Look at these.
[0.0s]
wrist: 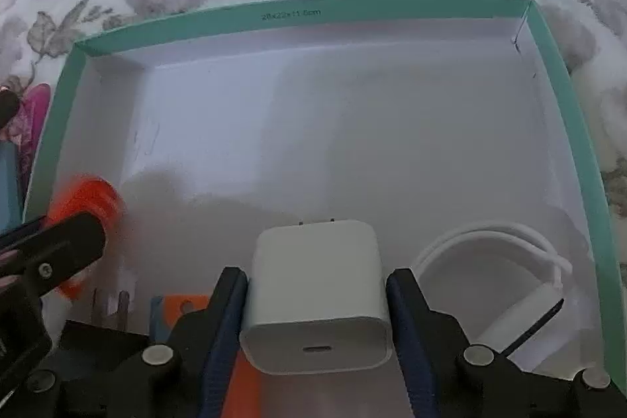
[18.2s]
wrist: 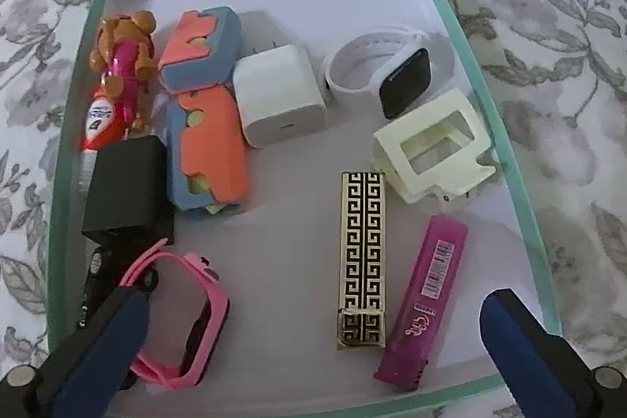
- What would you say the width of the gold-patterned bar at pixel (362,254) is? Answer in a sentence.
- The width of the gold-patterned bar at pixel (362,254) is 2.0 cm.
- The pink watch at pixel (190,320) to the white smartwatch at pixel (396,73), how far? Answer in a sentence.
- The straight-line distance between the pink watch at pixel (190,320) and the white smartwatch at pixel (396,73) is 15.6 cm.
